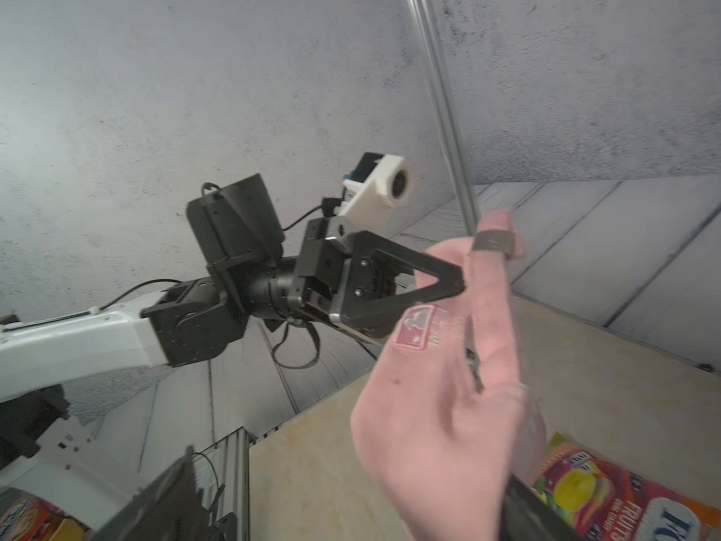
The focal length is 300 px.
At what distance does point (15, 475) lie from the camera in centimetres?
26.6

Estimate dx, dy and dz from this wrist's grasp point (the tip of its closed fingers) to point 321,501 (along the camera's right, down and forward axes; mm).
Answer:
(-58, 294, 378)

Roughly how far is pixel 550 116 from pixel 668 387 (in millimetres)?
392

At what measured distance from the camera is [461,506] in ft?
0.261

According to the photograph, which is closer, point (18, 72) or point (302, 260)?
point (302, 260)

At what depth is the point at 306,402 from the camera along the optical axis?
2.364ft

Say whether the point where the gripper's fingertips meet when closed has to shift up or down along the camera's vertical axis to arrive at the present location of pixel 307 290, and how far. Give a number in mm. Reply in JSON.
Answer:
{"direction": "up", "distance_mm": 43}

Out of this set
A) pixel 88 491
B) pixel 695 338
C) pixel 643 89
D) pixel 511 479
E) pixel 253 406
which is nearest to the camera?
pixel 511 479

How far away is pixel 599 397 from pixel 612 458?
3.39 inches

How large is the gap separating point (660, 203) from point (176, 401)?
2.900 feet

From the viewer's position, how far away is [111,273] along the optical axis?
20.79 inches

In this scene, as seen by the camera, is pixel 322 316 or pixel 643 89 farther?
pixel 643 89

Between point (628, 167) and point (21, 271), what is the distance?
0.958 meters

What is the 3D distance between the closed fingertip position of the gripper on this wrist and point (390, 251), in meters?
0.142

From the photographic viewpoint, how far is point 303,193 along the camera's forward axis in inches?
24.41

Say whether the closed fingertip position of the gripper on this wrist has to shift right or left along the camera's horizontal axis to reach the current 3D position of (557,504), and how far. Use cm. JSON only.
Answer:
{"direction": "right", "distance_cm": 22.7}

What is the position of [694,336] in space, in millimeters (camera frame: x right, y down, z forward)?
(460, 86, 456)

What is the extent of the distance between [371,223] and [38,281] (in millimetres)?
633

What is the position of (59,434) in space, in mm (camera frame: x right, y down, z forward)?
(-337, 169, 299)

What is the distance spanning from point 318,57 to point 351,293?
538 millimetres

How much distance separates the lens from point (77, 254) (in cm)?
50.8

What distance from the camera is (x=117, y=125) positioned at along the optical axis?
483 millimetres

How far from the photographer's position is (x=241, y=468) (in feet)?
1.856

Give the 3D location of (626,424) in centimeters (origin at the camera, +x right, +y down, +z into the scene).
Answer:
(34.6, 18.9, 41.6)

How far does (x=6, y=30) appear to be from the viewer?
0.415 metres

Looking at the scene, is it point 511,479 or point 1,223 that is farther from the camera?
point 1,223

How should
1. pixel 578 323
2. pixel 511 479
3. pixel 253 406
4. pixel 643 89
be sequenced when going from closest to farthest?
pixel 511 479
pixel 643 89
pixel 578 323
pixel 253 406
